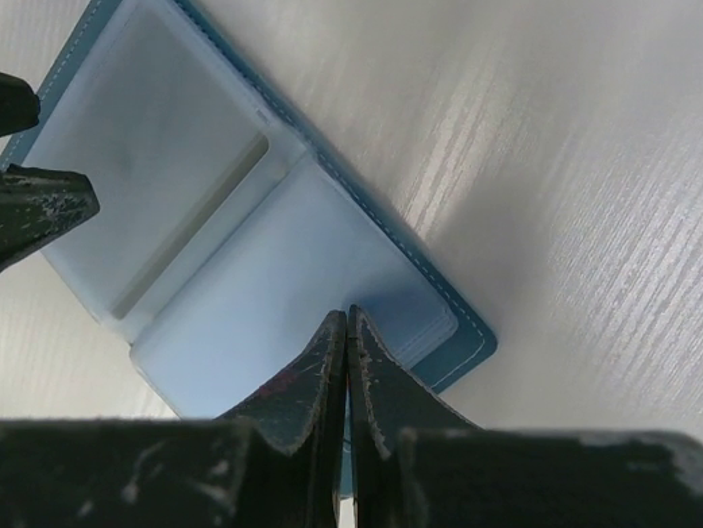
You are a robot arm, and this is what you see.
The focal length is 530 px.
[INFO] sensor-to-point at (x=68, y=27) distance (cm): 17
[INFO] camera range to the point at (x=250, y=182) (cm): 15
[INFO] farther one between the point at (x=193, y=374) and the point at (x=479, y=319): point at (x=193, y=374)
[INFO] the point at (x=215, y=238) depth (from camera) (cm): 16
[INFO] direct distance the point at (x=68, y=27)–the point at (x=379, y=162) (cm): 11
